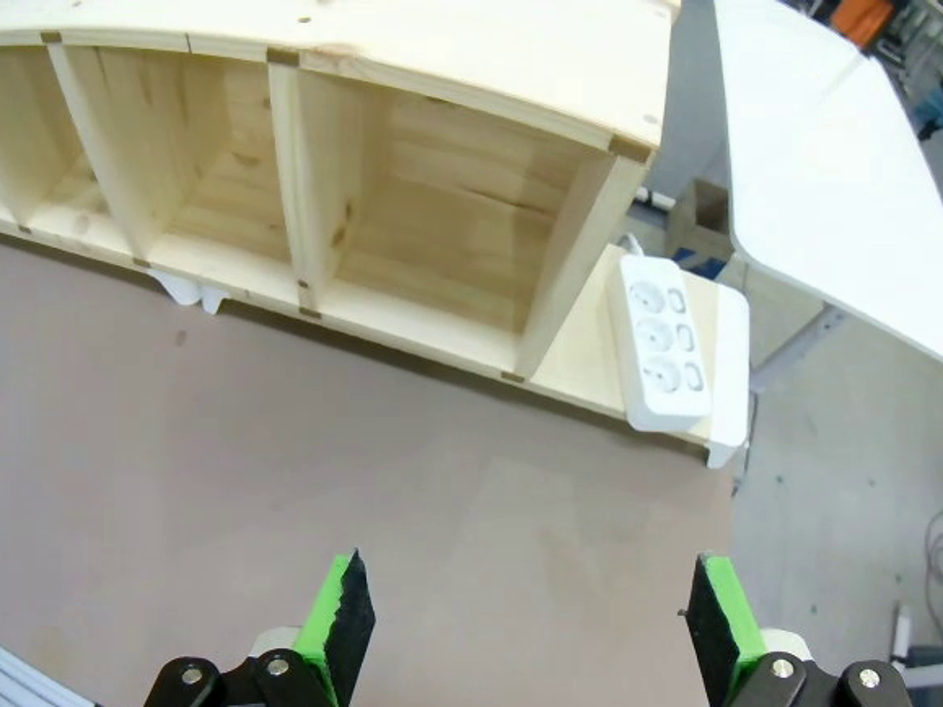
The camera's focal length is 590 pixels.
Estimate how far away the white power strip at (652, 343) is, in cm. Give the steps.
True size ≈ 8.1 cm
Endpoints: (617, 349), (698, 336)
Apparent size = √((698 - 617)² + (349 - 336)²) = 82 px
Depth = focal length × true size / apparent size = 590 × 8.1 / 82 = 58.3 cm
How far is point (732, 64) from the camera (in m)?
1.014
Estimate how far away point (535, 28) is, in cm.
30.0
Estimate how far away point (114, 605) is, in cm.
41.9
